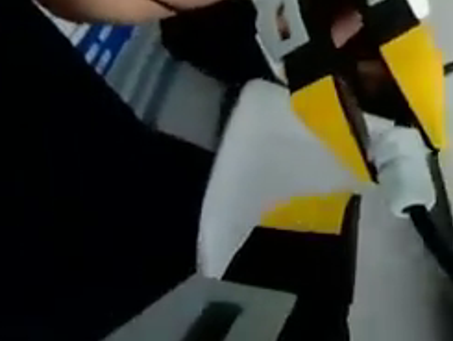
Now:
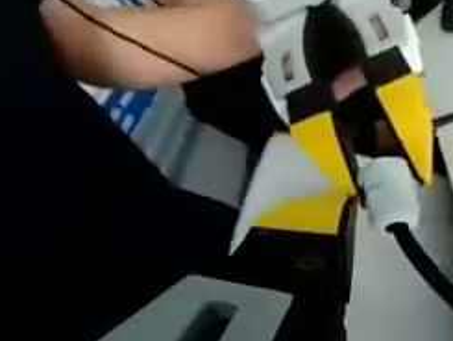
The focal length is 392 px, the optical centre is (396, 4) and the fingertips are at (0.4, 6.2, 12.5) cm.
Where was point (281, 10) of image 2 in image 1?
out of view
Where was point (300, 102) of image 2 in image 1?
[299, 67]
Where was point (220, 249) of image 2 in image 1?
[198, 197]
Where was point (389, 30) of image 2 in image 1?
out of view
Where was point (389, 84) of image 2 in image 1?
[394, 39]
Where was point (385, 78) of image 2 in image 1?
[389, 32]
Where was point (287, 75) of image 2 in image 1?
[283, 32]
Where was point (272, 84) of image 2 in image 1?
[267, 42]
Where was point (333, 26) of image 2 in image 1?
out of view
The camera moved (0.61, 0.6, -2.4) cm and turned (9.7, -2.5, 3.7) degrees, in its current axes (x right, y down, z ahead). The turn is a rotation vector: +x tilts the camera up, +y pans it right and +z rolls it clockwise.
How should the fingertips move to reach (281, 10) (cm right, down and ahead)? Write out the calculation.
Same point in image 1: out of view, so can't triangulate
Estimated depth ≈ 21.8 cm
Right of the camera ≈ -6.6 cm
Down from the camera ≈ 0.3 cm
From the fingertips = (right, down, depth) - fingertips = (-6.6, 0.3, 21.8) - (0.4, 6.2, 12.5) = (-7.0, -5.9, 9.3) cm
Between the fingers? no
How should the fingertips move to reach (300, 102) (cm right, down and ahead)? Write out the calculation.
Same point in image 1: (299, 67)
Lens distortion: too large to triangulate
Estimated depth ≈ 18.6 cm
Right of the camera ≈ -4.7 cm
Down from the camera ≈ 4.9 cm
From the fingertips = (right, down, depth) - fingertips = (-4.7, 4.9, 18.6) - (0.4, 6.2, 12.5) = (-5.1, -1.3, 6.1) cm
Between the fingers? no
